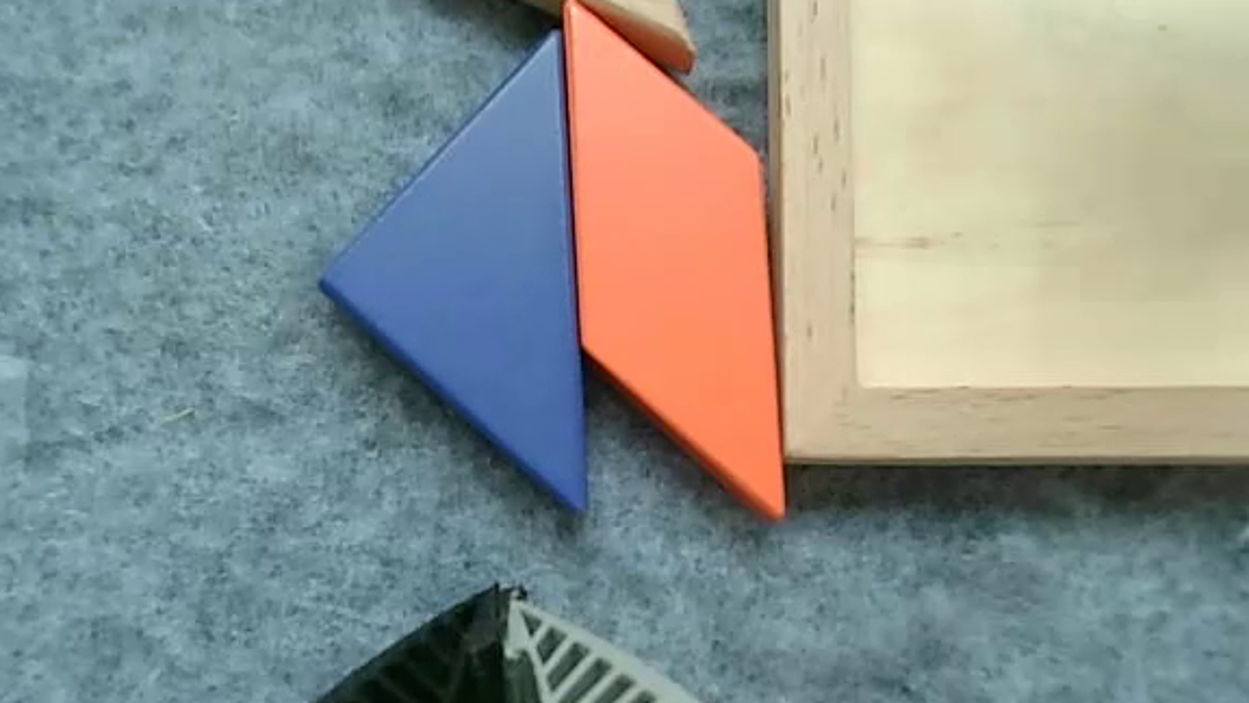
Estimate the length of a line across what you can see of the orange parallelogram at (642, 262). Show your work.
Real span ≈ 2.5 cm
Endpoints: (574, 267), (767, 253)
Apparent span = √((767 − 574)² + (267 − 253)²) = 194 px
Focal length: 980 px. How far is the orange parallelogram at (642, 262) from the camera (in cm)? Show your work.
Distance = focal length × real span ÷ apparent span = 980 × 2.5 ÷ 194 = 12.6 cm
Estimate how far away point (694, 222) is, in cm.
12.8
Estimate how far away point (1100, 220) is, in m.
0.133
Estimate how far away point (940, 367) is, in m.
0.130
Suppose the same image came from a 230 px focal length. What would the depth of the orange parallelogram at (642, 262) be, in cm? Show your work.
Distance = focal length × real span ÷ apparent span = 230 × 2.5 ÷ 194 = 3.0 cm
